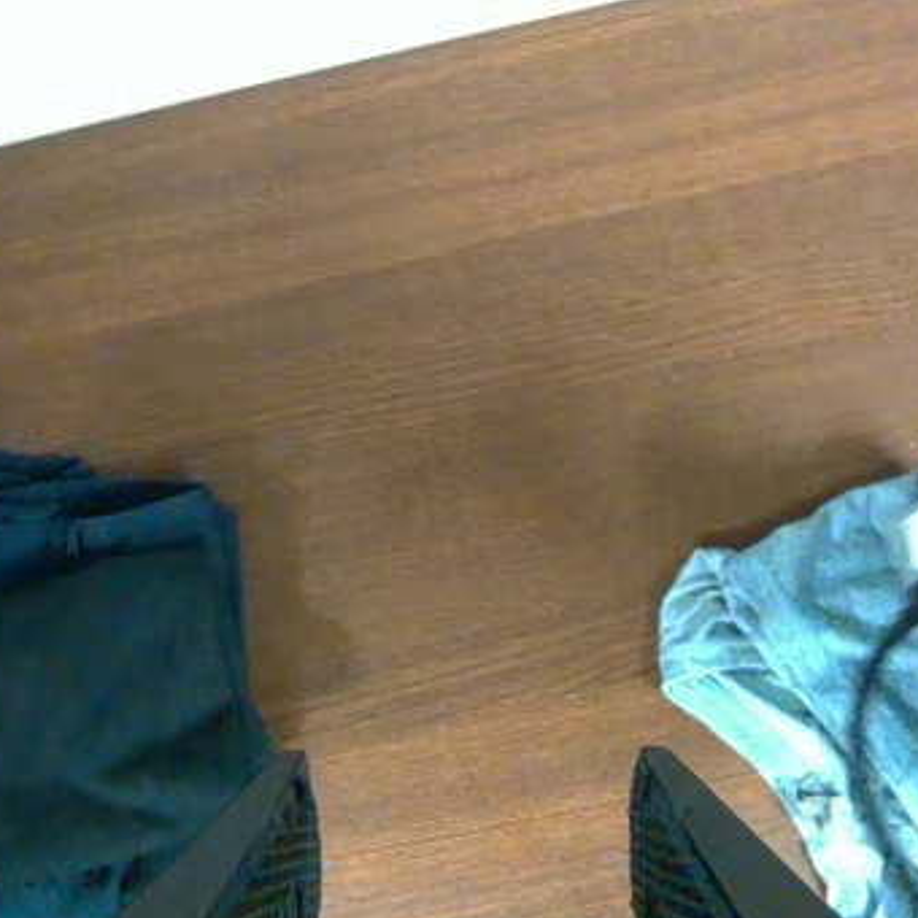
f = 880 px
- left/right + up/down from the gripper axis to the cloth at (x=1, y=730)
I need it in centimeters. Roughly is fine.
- 23 cm left, 22 cm down
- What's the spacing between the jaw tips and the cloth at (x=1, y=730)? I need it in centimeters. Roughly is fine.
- 41 cm
